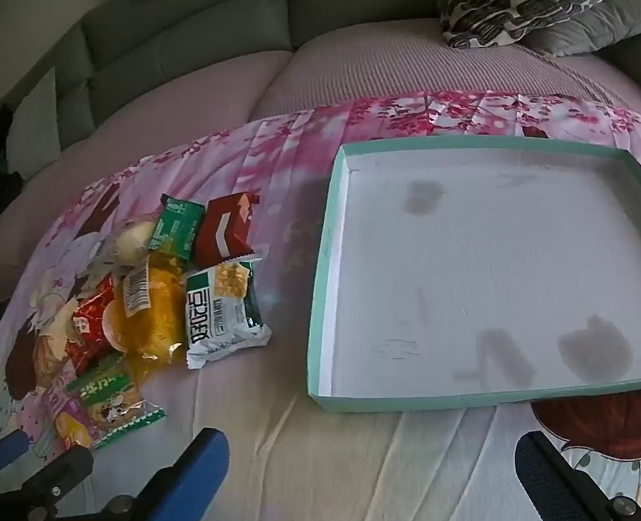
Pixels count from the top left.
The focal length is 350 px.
### What's the depth of the point at 408,279 in this frame?
A: 0.235 m
B: 0.382 m
C: 0.089 m
D: 0.144 m
A

### How far does the point at 314,423 lie from the point of view of this shot?
A: 0.133 m
B: 0.190 m
C: 0.064 m
D: 0.092 m
B

### Would you say the point at 223,422 or the point at 99,147 is farther from the camera?
A: the point at 223,422
B: the point at 99,147
B

